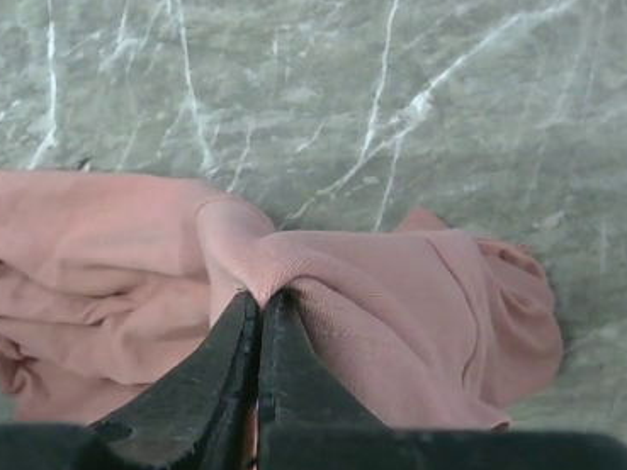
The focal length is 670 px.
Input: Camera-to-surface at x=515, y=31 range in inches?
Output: 15.8 inches.
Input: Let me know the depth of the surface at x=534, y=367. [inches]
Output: 13.3 inches.
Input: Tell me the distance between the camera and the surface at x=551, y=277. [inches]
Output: 14.5 inches.
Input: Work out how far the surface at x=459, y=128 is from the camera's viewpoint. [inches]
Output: 15.7 inches.
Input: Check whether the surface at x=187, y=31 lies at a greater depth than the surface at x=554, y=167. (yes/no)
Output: Yes.
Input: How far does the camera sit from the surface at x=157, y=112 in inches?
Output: 17.9 inches.
